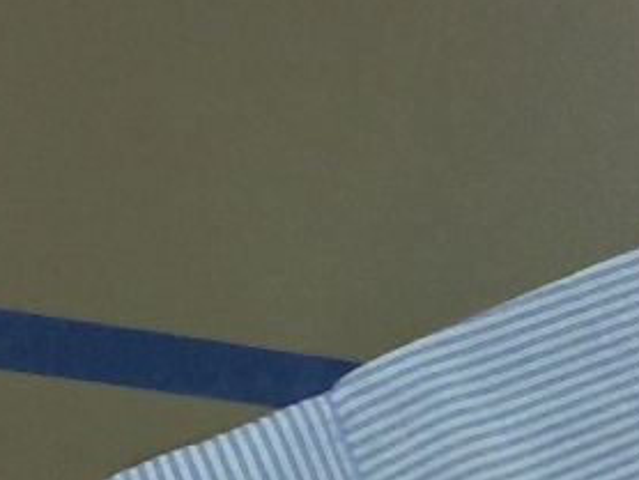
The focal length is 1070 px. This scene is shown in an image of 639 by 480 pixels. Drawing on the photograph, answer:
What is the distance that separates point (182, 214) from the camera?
0.183m

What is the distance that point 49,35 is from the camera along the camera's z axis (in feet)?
0.611

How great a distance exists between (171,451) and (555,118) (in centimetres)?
9.3

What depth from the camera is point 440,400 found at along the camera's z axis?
0.182 meters

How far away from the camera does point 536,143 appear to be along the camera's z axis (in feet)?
0.658

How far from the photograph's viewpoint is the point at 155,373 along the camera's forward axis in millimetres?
176

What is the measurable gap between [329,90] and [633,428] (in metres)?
0.081

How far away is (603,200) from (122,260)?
89 mm

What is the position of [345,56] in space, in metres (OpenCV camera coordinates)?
(0.005, -0.033, 0.197)

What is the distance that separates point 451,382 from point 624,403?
32mm

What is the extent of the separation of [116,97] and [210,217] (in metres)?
0.026

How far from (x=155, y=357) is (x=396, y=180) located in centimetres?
5.3

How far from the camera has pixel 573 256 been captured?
19.7 cm

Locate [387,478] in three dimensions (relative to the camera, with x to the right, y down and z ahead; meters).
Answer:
(0.011, 0.040, 0.176)

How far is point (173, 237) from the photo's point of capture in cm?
18.2

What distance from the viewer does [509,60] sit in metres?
0.203

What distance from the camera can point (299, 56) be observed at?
0.640 feet

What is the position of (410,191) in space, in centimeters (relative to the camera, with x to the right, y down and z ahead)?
(1.6, -0.8, 19.3)
